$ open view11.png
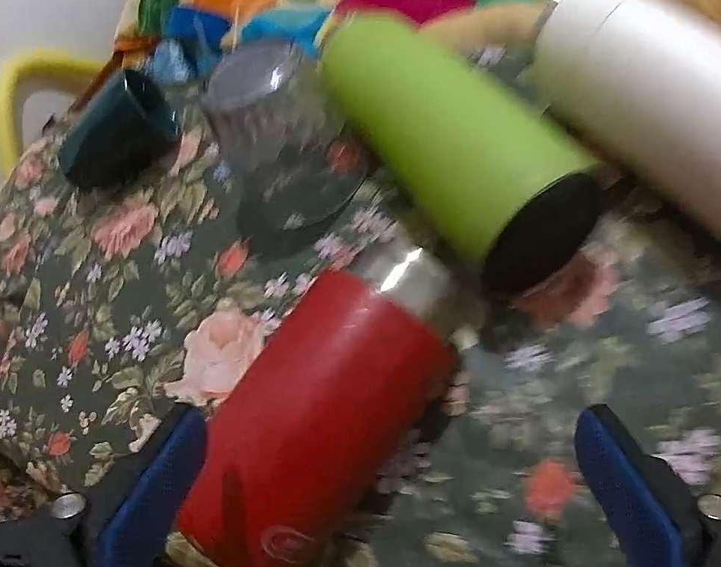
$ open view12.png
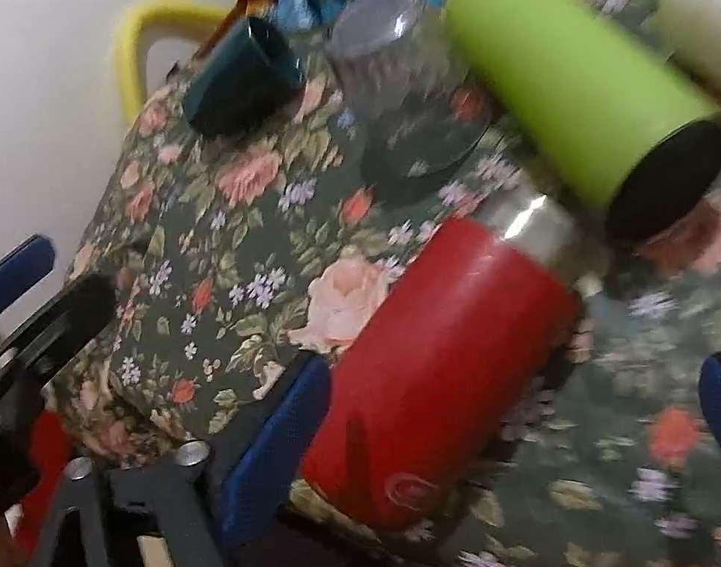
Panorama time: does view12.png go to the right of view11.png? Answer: no
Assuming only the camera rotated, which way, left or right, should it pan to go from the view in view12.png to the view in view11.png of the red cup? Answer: right
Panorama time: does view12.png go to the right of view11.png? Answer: no
